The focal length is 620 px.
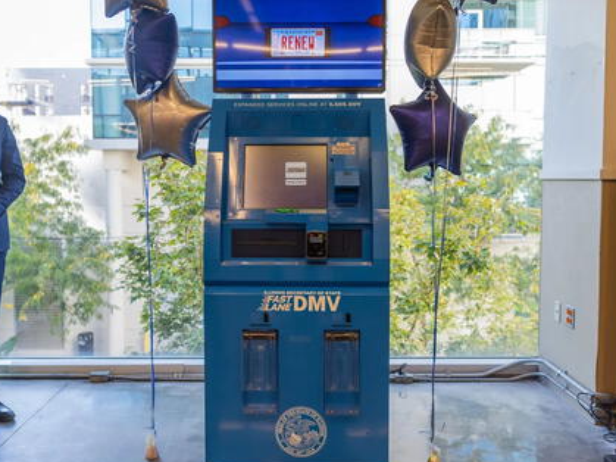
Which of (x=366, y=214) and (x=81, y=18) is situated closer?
(x=366, y=214)

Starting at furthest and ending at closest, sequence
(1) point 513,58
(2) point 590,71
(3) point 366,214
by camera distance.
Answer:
(1) point 513,58 > (2) point 590,71 > (3) point 366,214

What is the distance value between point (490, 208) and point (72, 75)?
2914mm

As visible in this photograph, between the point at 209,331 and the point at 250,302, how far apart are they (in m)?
0.22

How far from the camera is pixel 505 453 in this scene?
10.1ft

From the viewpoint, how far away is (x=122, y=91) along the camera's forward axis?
410cm

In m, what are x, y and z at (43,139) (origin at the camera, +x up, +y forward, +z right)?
(0.62, 4.11, -1.78)

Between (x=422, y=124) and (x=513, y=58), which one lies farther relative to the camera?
(x=513, y=58)

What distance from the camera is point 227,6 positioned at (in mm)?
2893

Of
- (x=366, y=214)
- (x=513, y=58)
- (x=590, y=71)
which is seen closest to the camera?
(x=366, y=214)

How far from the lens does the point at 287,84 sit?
2.95 meters

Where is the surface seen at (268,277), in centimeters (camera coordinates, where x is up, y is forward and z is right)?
(-19, 263, -17)

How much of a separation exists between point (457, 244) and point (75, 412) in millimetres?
2592

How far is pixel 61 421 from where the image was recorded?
339 cm

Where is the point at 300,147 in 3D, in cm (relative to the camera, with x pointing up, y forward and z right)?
(37, 275, -3)

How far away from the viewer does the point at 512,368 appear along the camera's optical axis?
4182 mm

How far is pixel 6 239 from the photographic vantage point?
3409 mm

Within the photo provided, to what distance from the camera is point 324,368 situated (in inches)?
105

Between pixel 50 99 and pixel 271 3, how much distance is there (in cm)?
195

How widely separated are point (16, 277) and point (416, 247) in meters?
2.70

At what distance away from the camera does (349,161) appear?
2.71 meters

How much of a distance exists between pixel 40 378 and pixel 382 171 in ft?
9.16

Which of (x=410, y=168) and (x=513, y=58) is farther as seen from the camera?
(x=513, y=58)
